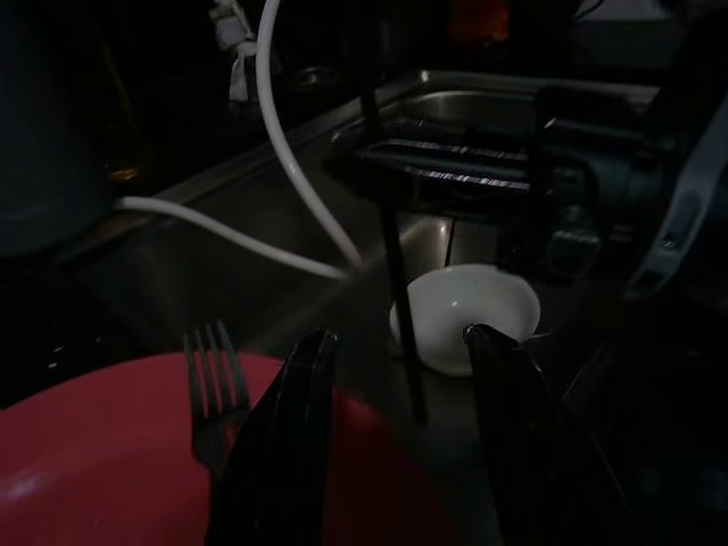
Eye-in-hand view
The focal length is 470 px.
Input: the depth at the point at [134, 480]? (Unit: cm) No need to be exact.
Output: 17 centimetres
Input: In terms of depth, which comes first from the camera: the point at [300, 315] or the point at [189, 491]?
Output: the point at [189, 491]
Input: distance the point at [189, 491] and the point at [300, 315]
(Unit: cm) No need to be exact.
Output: 34 centimetres
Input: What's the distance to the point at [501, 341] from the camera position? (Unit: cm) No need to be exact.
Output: 9 centimetres
